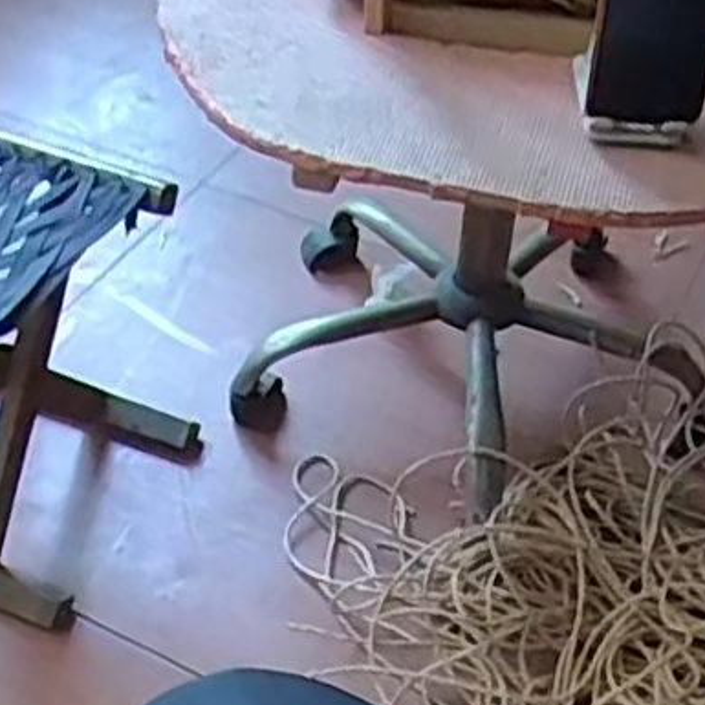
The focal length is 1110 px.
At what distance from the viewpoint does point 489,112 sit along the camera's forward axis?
2.536 feet

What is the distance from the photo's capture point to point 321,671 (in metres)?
0.892

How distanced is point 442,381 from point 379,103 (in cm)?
46.6

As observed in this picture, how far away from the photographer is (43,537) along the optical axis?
980 millimetres

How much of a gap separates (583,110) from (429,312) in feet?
1.197

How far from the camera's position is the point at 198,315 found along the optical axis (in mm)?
1202

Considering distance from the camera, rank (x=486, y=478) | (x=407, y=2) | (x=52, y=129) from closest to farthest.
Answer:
(x=407, y=2), (x=486, y=478), (x=52, y=129)

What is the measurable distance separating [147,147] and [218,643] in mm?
682

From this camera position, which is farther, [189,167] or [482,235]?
[189,167]

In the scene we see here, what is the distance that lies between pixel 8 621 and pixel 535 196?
0.558 metres

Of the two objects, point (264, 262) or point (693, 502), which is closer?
point (693, 502)

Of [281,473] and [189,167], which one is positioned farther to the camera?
[189,167]

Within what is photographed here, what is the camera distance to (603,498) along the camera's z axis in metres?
1.004

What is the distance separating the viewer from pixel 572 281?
124.3 centimetres

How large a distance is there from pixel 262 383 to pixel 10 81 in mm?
689

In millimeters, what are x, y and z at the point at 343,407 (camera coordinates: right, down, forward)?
(-9, 57, 1120)

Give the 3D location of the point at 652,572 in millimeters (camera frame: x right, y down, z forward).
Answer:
(259, 190, 946)

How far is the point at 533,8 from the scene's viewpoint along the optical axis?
32.55 inches

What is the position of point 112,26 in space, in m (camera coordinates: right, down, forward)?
(-0.319, -0.429, 1.545)

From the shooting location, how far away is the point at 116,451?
3.490 ft

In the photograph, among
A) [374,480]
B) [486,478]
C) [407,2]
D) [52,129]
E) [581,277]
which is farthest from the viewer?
[52,129]

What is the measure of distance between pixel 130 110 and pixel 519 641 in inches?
34.30

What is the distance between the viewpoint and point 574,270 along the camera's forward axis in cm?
123.6
